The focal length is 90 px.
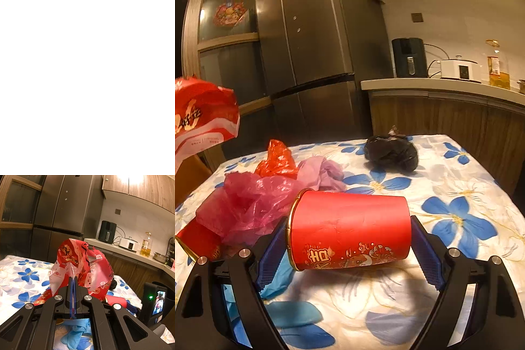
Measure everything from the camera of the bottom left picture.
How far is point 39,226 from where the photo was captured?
1.009 metres

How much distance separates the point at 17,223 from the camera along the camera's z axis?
0.816 m

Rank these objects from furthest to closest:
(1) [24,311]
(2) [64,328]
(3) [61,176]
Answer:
(3) [61,176] → (2) [64,328] → (1) [24,311]

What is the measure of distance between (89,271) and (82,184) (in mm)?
1009

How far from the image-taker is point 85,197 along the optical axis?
2.500ft

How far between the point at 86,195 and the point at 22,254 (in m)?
1.133

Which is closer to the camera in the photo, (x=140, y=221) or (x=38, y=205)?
(x=38, y=205)

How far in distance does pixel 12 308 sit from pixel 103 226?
1284mm

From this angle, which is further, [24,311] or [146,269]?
[146,269]

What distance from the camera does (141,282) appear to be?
0.923 m

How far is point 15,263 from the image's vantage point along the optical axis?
1.215ft

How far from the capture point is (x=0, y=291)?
0.177 meters

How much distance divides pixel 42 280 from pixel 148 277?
103.4cm

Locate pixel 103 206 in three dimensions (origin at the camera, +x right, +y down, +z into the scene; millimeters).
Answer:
(300, -912, 1345)

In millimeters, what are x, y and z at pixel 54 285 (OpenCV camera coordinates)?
(-53, 38, 143)

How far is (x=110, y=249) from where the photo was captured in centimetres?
94.2

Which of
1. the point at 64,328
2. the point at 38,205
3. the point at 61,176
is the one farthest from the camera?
the point at 38,205

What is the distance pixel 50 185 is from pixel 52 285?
1273 millimetres

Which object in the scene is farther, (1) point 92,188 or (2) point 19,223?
(2) point 19,223

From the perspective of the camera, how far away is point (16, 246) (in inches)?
37.44

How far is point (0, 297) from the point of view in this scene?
0.160 meters

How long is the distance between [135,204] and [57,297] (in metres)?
1.587

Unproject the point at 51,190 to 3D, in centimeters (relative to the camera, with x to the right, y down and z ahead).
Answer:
(-40.7, -88.8, 83.2)
